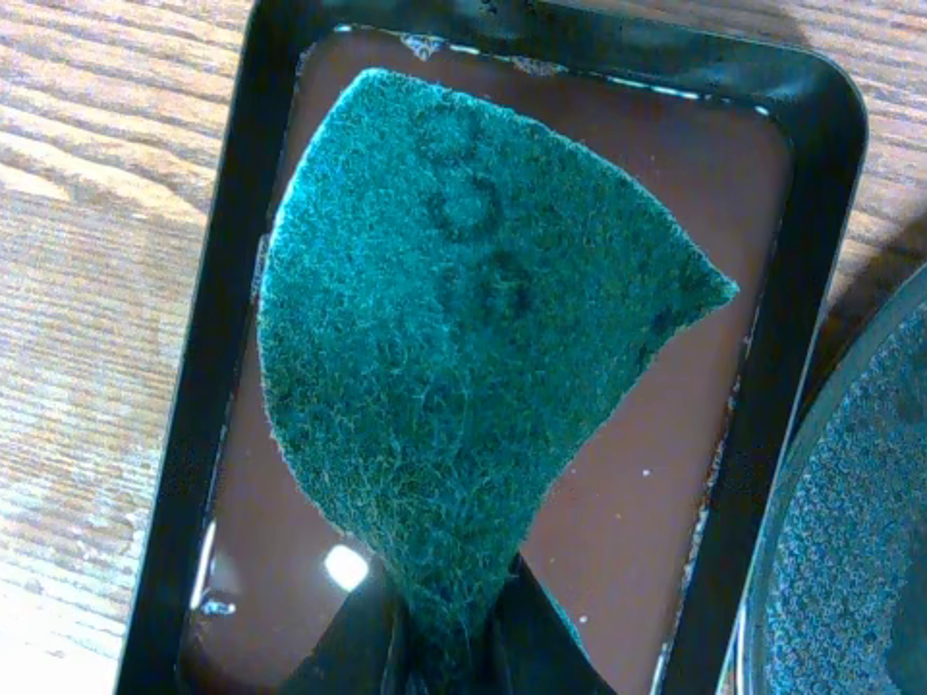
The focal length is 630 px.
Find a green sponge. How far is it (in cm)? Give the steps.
Pixel: (487, 278)
Endpoints: (319, 504), (574, 143)
Size in pixels = √((574 - 319)² + (504 - 143)²) = 442 px
Real size ≈ 5.5 cm
Distance = focal length × real size / size in pixels = 630 × 5.5 / 442 = 7.8 cm
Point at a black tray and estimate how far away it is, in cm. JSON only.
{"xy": [779, 80], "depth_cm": 19.2}
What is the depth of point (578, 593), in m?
0.224
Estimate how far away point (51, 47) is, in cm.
23.8
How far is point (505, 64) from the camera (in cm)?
21.7
